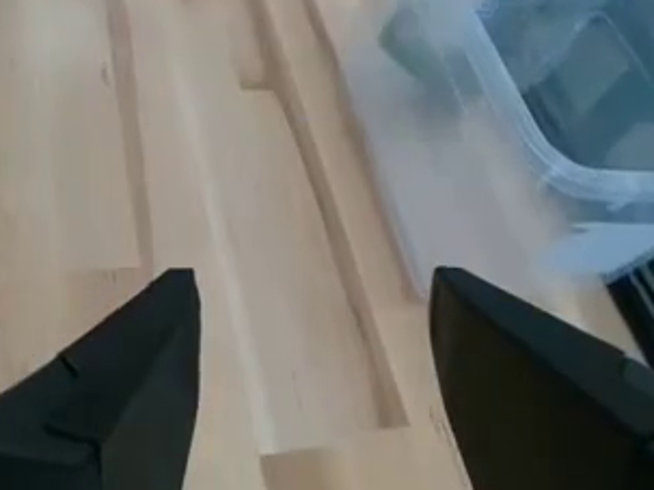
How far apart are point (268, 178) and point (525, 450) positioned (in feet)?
1.25

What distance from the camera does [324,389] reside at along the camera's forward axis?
1.272 ft

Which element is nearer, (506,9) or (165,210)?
(165,210)

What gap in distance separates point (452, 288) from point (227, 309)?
0.983 feet

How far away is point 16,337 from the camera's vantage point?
339mm

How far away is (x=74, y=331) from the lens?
351mm

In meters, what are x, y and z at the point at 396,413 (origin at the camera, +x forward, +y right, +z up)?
(0.396, 0.036, -0.090)

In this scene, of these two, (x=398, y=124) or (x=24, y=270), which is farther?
(x=398, y=124)

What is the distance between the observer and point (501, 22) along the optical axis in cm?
50.6

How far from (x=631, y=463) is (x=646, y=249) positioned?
356 millimetres

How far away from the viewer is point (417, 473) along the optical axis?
0.38 m

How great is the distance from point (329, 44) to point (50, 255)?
11.33 inches

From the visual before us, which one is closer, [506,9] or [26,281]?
[26,281]

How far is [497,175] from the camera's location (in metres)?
0.38

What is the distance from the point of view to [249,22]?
53.1cm

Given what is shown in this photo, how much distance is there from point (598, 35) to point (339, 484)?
35.4 centimetres

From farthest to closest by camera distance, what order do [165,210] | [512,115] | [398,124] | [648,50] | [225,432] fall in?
1. [398,124]
2. [648,50]
3. [165,210]
4. [225,432]
5. [512,115]

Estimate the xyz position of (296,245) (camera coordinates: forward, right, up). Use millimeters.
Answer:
(433, -19, 1)

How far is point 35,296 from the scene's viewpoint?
1.158ft

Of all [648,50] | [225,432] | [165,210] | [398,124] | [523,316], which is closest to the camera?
[523,316]

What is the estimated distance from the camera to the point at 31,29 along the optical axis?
448 mm

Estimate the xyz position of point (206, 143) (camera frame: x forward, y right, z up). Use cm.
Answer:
(45.0, -7.9, 6.6)
